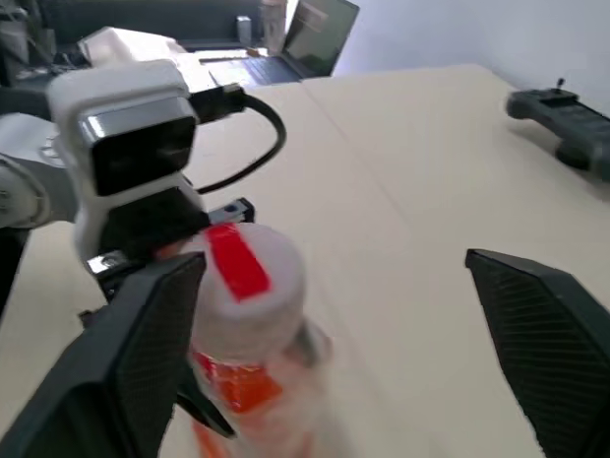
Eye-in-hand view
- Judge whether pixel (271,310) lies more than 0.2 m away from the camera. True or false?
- False.
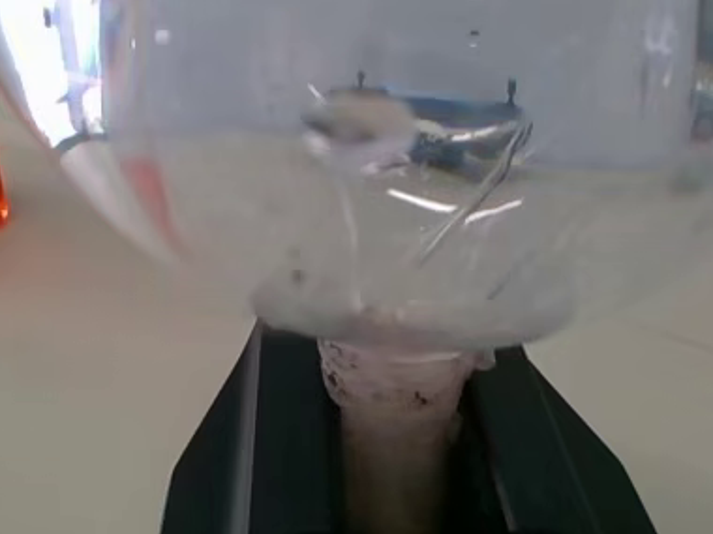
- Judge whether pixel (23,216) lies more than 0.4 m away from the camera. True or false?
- False.
